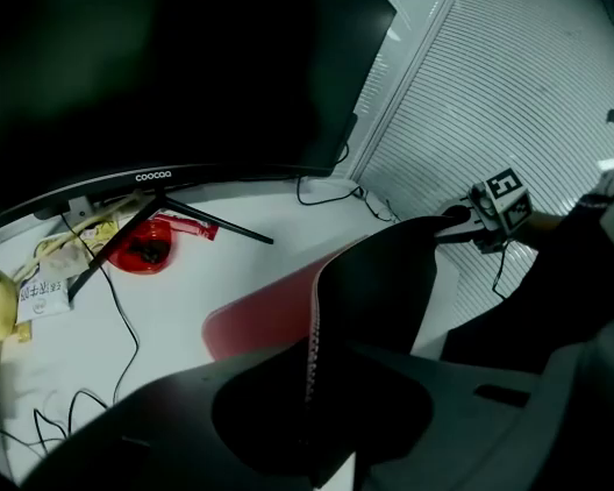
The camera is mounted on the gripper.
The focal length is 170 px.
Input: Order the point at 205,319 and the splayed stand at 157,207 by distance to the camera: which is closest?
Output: point at 205,319
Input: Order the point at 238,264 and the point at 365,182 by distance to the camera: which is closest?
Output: point at 238,264
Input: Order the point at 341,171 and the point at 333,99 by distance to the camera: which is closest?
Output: point at 333,99
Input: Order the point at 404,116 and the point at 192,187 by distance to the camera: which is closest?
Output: point at 192,187
